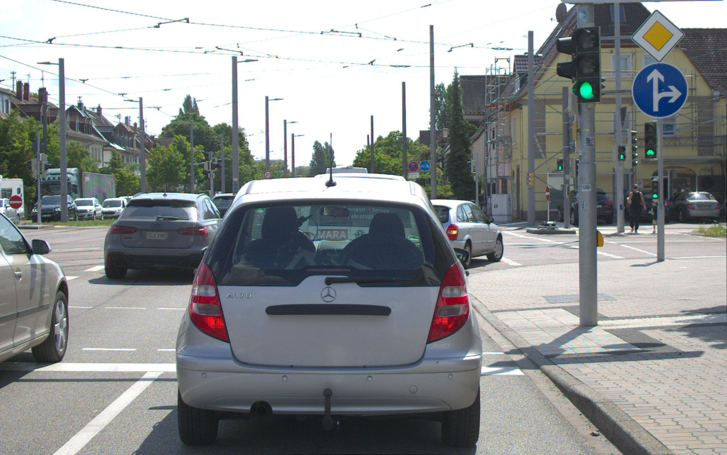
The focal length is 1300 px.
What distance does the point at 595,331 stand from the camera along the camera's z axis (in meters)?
13.8

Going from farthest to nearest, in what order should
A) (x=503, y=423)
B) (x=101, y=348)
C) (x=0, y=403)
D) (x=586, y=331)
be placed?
(x=586, y=331), (x=101, y=348), (x=0, y=403), (x=503, y=423)

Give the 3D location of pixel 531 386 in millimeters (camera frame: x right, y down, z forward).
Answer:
(1313, 1251, 9970)

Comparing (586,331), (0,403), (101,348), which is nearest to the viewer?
(0,403)

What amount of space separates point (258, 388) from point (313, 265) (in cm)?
100

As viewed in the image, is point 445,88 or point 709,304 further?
point 445,88

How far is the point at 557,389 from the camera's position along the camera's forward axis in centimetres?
999

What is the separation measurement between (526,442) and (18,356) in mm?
4016

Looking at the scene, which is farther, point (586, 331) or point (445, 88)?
point (445, 88)

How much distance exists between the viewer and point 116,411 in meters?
8.73

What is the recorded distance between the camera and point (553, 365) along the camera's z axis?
11100 mm

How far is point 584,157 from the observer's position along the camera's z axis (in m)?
58.6

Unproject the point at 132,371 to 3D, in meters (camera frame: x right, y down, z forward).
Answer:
(-1.87, 1.21, 10.61)

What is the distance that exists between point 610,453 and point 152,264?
1424 centimetres

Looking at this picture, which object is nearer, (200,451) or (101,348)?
(200,451)

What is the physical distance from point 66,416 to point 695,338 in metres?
6.63

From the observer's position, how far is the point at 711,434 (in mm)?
7502

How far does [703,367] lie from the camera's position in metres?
10.4

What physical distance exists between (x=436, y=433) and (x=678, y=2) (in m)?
8.13

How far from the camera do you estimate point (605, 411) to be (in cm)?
843

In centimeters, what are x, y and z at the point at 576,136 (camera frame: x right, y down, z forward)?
(1101, -437, 6636)

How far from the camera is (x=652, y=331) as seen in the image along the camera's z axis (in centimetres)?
1339

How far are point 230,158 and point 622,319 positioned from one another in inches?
1880
